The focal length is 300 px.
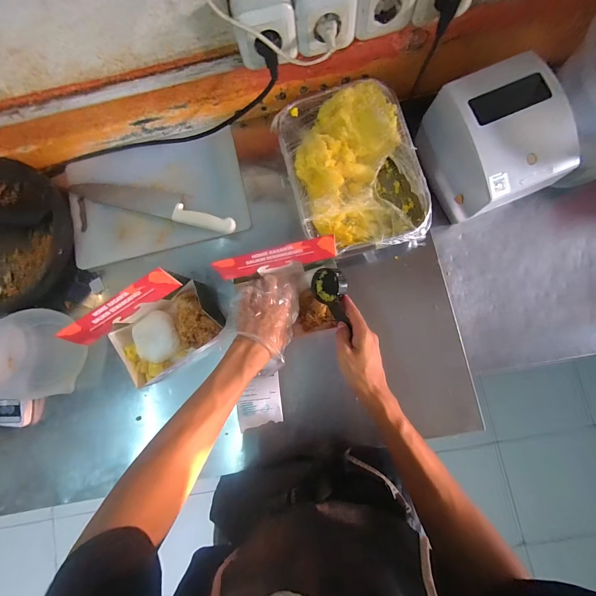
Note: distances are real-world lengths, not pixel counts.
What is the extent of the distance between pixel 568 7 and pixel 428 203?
0.391m

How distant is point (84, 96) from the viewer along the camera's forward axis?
1.582 ft

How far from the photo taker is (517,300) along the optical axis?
616 mm

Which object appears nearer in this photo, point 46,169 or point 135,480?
point 135,480

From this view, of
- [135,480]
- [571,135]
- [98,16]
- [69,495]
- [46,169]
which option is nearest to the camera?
[135,480]

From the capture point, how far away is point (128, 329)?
1.788 feet

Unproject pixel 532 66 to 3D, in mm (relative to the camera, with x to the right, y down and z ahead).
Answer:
(371, -367, 476)

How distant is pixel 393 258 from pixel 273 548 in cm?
45.6

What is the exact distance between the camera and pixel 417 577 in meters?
0.233

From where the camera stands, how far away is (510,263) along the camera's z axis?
2.053ft

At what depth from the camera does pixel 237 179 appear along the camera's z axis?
23.36 inches

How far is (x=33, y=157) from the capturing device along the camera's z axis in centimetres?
58.0

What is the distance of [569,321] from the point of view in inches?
23.57

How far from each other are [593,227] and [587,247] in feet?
0.222

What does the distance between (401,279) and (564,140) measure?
32.6cm

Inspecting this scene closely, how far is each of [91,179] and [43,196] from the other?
90 mm

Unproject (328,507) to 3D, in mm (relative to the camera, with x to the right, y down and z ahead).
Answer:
(33, 222, 318)

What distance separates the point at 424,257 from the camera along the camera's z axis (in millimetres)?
540

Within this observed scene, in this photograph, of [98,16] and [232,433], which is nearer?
[98,16]

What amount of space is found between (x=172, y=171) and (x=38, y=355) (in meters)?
0.434

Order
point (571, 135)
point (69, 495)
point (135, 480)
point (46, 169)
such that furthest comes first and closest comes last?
point (46, 169)
point (69, 495)
point (571, 135)
point (135, 480)

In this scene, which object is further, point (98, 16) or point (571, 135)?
point (571, 135)

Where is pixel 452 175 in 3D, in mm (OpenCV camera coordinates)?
(284, -225, 551)
